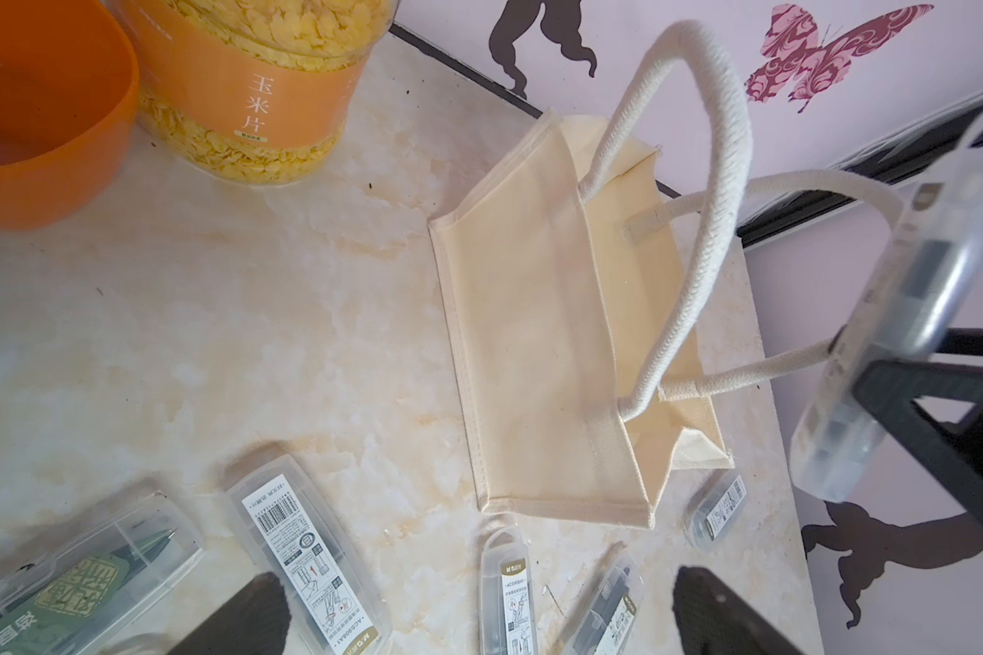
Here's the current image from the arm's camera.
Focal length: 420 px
Sharing only one half of the picture, left or right, which half would mostly leave out the orange cup at pixel (1, 82)?
Answer:
Right
If the goal is to get the orange cup at pixel (1, 82) nearer the photo's vertical midline, should I tap its left or right side?
Answer:
Left
